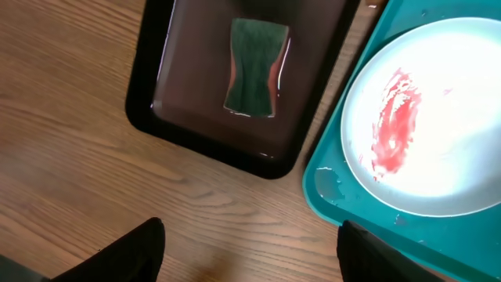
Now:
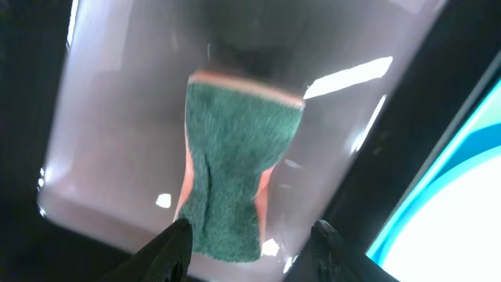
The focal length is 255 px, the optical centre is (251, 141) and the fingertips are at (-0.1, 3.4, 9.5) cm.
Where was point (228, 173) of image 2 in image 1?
[252, 65]
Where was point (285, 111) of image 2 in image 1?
[277, 30]
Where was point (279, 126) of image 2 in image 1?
[276, 37]
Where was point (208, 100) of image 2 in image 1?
[242, 26]
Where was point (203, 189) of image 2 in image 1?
[241, 76]
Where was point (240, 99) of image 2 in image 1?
[257, 23]
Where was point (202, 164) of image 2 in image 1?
[239, 63]
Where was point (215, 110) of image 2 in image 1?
[245, 30]
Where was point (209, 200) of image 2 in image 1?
[244, 82]
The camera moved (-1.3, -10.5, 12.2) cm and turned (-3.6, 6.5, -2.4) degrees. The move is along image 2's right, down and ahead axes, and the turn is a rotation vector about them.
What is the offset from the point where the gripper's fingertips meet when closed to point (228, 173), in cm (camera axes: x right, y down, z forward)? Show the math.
Match in image 1: (252, 65)
Lens distortion: small
With the camera's turn undone = (252, 65) rotated by (3.6, -6.5, 2.4) degrees = (226, 46)
Parallax in y = 46 - 173 = -127 px
Pixels from centre = 46 - 141 = -95 px
Depth = (focal length · move down - pixels from centre · move ahead) / parallax = (255 · (-10.5) - (-95) · 12.2) / (-127) = (-2677.5 - (-1159)) / (-127) = -1518.5 / (-127) = 12.0 cm
Right of the camera = (x - centre x) · depth / focal length = (228 - 251) · 12.0 / 255 = -1.1 cm
Down from the camera = (y - centre y) · depth / focal length = (173 - 141) · 12.0 / 255 = 1.5 cm
From the fingertips = (right, down, depth) - fingertips = (-1.1, 1.5, 12.0) - (-0.1, 3.4, 9.5) = (-1.0, -1.9, 2.5) cm
Would the fingertips close on that exact spot? no
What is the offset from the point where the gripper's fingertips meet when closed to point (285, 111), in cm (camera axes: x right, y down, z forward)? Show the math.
Match in image 1: (277, 30)
Lens distortion: small
With the camera's turn undone = (277, 30) rotated by (3.6, -6.5, 2.4) degrees = (253, 12)
Parallax in y = 12 - 111 = -99 px
Pixels from centre = 12 - 141 = -129 px
Depth = (focal length · move down - pixels from centre · move ahead) / parallax = (255 · (-10.5) - (-129) · 12.2) / (-99) = (-2677.5 - (-1573.8)) / (-99) = -1103.7 / (-99) = 11.1 cm
Right of the camera = (x - centre x) · depth / focal length = (285 - 251) · 11.1 / 255 = 1.5 cm
Down from the camera = (y - centre y) · depth / focal length = (111 - 141) · 11.1 / 255 = -1.3 cm
From the fingertips = (right, down, depth) - fingertips = (1.5, -1.3, 11.1) - (-0.1, 3.4, 9.5) = (1.6, -4.7, 1.6) cm
Would the fingertips close on that exact spot? no
